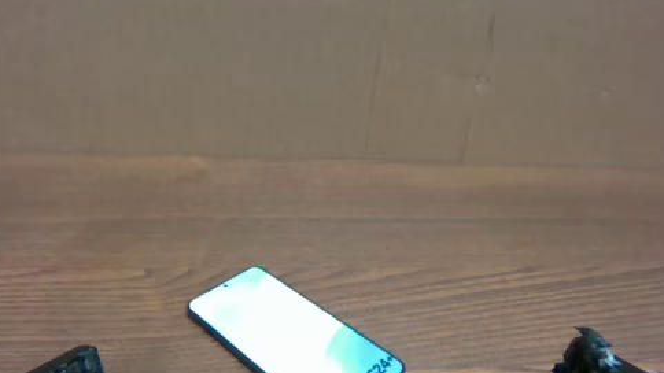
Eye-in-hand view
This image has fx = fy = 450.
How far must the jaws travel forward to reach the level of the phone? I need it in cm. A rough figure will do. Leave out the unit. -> 15
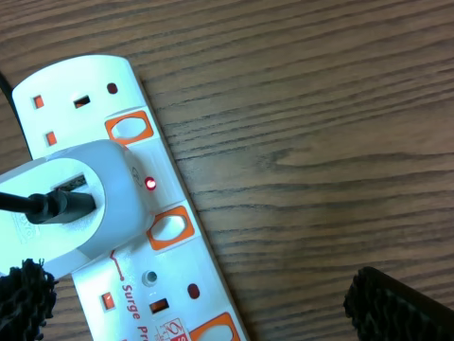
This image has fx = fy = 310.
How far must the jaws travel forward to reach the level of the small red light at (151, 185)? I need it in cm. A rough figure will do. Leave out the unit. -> 6
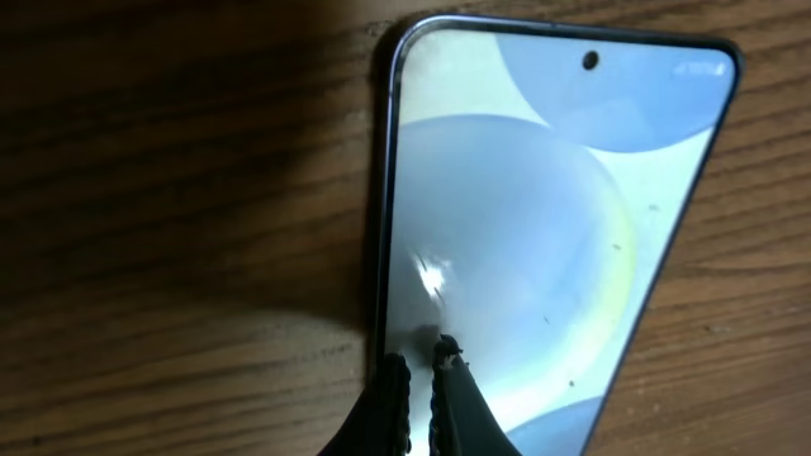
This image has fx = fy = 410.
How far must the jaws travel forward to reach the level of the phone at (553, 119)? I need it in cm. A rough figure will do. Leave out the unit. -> 1
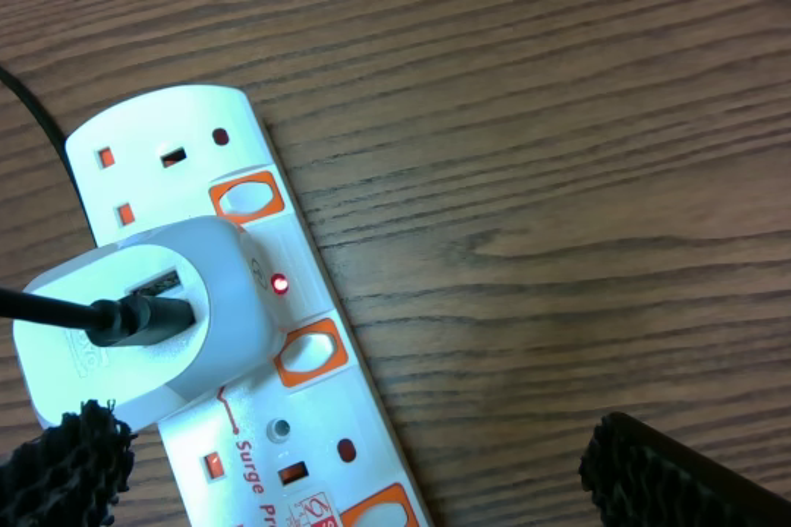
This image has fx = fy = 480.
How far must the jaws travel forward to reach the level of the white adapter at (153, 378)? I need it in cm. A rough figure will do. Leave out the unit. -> 2
